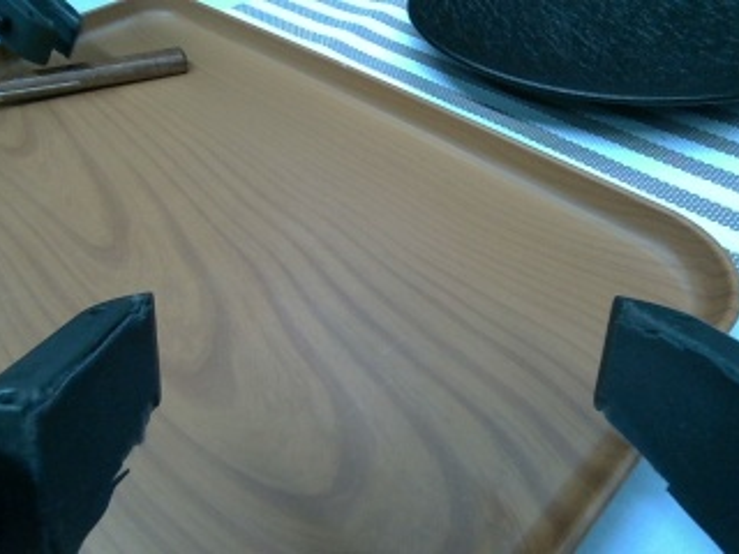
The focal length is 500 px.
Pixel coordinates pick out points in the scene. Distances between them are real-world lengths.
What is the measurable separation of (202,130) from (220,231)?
7.5 cm

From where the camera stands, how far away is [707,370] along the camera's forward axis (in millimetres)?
73

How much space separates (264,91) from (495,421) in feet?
0.661

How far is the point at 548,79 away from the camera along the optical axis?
23.5cm

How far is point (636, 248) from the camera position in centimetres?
18.1

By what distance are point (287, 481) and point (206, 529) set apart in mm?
23

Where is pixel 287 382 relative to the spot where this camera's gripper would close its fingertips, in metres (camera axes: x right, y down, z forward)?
(-0.024, 0.025, 0.035)

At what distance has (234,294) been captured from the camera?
169 mm

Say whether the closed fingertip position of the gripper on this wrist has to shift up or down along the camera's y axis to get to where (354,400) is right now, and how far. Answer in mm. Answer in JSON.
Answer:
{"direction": "down", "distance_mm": 29}

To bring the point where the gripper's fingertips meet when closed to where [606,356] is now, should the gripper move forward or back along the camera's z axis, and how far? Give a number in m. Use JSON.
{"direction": "back", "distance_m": 0.019}

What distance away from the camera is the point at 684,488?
0.078 metres

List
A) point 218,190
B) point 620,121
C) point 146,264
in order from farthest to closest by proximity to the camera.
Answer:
point 620,121
point 218,190
point 146,264

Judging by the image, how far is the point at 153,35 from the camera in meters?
0.309

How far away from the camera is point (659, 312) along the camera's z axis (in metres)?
0.086

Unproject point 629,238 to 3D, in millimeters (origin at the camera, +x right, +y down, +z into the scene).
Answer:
(90, -13, 184)

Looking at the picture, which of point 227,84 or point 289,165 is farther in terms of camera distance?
point 227,84

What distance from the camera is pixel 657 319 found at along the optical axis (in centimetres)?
8.4

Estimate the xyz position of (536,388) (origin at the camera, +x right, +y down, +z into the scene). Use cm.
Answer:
(4.7, 3.2, 14.6)

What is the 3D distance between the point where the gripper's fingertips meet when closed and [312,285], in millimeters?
62

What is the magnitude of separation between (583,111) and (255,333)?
0.189m

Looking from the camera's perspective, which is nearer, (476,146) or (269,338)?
(269,338)

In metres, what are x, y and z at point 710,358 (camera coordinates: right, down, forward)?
(0.047, 0.011, 0.073)

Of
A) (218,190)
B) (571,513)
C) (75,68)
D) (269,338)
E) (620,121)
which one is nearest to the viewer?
(571,513)

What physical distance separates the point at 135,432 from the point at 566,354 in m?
0.123

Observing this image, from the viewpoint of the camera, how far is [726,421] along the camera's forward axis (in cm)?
7.1

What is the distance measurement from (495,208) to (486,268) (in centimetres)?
3.1

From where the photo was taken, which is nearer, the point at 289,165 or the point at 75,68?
the point at 289,165
